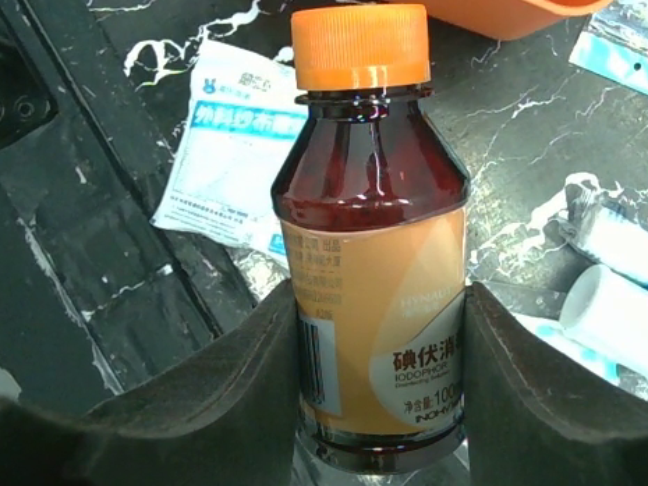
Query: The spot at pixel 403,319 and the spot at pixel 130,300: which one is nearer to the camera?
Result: the spot at pixel 403,319
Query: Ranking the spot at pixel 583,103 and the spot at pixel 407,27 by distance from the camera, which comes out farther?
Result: the spot at pixel 583,103
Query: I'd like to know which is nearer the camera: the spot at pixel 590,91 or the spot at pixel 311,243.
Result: the spot at pixel 311,243
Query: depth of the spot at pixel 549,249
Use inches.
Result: approximately 13.9 in
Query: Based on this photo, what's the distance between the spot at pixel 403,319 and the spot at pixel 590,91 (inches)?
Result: approximately 11.4 in
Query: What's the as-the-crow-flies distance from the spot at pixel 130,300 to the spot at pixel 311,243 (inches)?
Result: approximately 11.2 in
